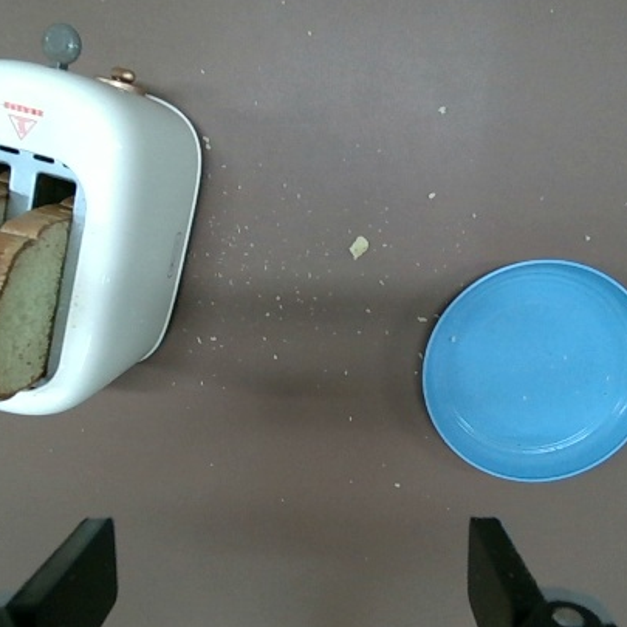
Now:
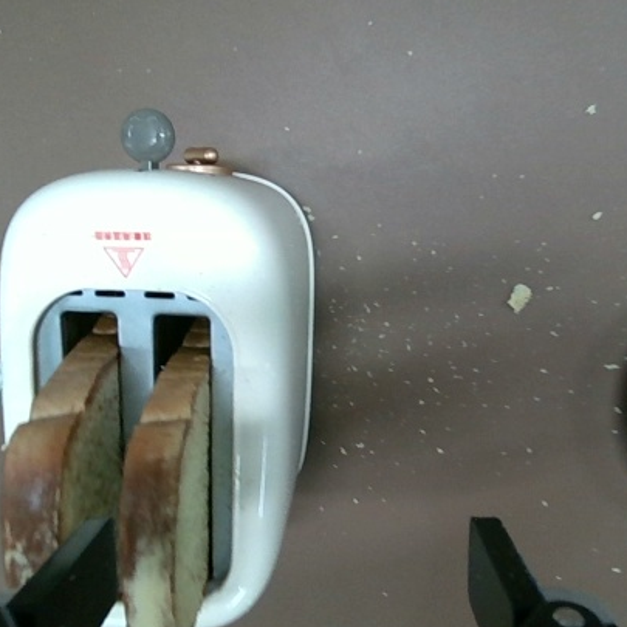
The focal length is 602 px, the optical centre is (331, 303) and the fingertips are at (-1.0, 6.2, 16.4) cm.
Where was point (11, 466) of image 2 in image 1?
out of view
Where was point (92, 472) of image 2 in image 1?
out of view
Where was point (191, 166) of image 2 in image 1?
[112, 80]
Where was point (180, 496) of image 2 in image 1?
[11, 282]
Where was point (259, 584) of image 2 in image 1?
[78, 389]
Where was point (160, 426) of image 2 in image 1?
[10, 235]
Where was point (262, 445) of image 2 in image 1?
[97, 283]
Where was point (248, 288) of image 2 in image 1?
[106, 168]
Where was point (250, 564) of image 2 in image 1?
[72, 369]
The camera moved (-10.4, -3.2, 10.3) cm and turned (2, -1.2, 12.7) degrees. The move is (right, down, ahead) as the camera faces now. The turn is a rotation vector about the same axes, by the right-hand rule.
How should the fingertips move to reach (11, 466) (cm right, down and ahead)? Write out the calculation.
Same point in image 1: out of view, so can't triangulate
Estimated depth ≈ 20.2 cm
Right of the camera ≈ -10.9 cm
Down from the camera ≈ 5.5 cm
From the fingertips = (right, down, depth) − fingertips = (-10.9, 5.5, 20.2) − (-1.0, 6.2, 16.4) = (-9.9, -0.7, 3.8) cm
Between the fingers? no
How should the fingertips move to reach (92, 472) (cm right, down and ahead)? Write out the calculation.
Same point in image 1: out of view, so can't triangulate
Estimated depth ≈ 23.1 cm
Right of the camera = (x − centre x) × depth / focal length = (92 − 331) × 23.1 / 602 = -9.2 cm
Down from the camera = (y − centre y) × depth / focal length = (472 − 303) × 23.1 / 602 = 6.5 cm
From the fingertips = (right, down, depth) − fingertips = (-9.2, 6.5, 23.1) − (-1.0, 6.2, 16.4) = (-8.2, 0.3, 6.7) cm
Between the fingers? no
